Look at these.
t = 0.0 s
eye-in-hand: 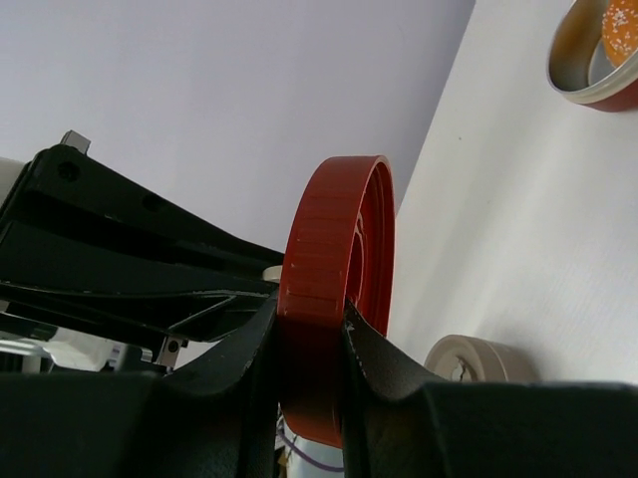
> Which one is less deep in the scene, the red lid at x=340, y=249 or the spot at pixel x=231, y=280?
Looks like the red lid at x=340, y=249.
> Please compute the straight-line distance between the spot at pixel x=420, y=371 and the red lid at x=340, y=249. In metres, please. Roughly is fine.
~0.05 metres
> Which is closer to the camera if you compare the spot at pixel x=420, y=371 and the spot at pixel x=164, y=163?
Looks like the spot at pixel x=420, y=371.
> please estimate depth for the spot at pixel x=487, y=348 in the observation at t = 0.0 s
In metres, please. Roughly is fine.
I'd say 0.37 metres.
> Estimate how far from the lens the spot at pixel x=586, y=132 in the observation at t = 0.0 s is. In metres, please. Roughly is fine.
0.37 metres, roughly.
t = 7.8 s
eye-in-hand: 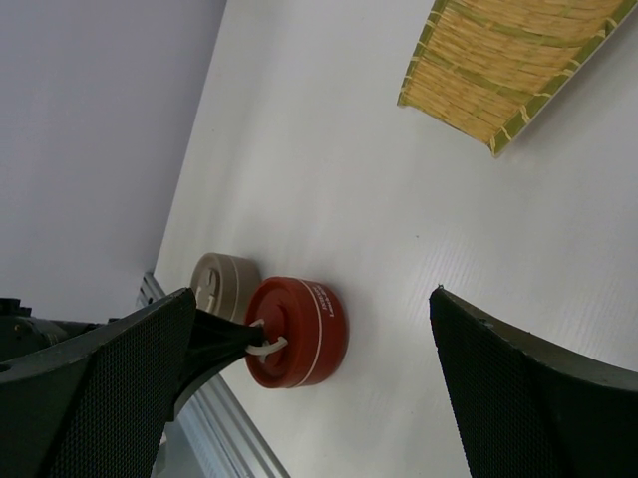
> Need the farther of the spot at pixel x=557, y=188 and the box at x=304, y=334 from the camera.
I think the box at x=304, y=334.
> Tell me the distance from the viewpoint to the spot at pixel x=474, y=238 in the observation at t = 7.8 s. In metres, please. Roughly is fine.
The depth is 0.32 metres.
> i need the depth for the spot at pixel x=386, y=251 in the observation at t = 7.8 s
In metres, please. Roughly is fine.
It's roughly 0.39 metres from the lens.
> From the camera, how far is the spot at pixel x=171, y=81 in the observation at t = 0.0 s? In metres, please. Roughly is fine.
0.71 metres, roughly.
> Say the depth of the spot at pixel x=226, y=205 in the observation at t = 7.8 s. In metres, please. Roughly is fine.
Maybe 0.69 metres.
